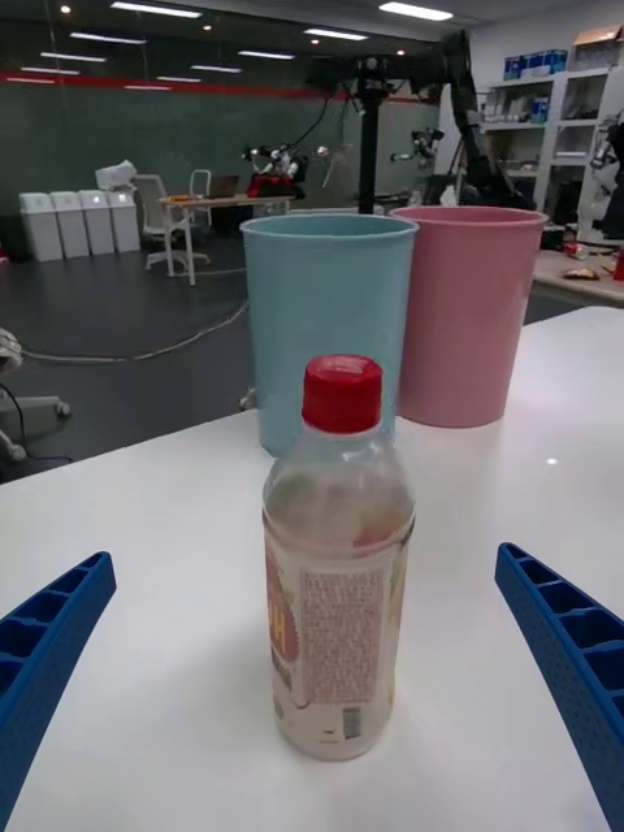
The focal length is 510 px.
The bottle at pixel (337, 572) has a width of 6.2 centimetres.
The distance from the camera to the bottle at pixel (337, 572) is 20.5 centimetres.
